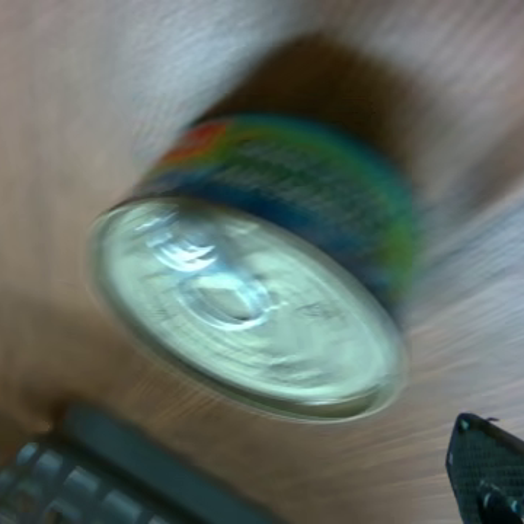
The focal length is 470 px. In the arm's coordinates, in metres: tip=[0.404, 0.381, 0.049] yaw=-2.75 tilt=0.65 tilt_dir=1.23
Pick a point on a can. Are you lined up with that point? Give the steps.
Can: at (255, 315)
Spot straight below the gripper: (266, 343)
Error right in the image ~ -0.004 m
Error up in the image ~ 0.009 m
Image right, in the arm's axes = (cos(yaw), sin(yaw)) = (cos(-2.75), sin(-2.75)) = (-0.924, -0.382)
Image up, in the arm's axes = (-sin(yaw), cos(yaw)) = (0.382, -0.924)
Move = error right * image right + error up * image up = -0.004 * (-0.924, -0.382) + 0.009 * (0.382, -0.924) = (0.007, -0.007) m
New position = tip + move = (0.404, 0.381) + (0.007, -0.007) = (0.411, 0.374) m
Distance to move = sqrt(0.007**2 + (-0.007)**2) = 0.010 m
Lined up (within 0.02 m)? 0.010 < 0.02, so yes
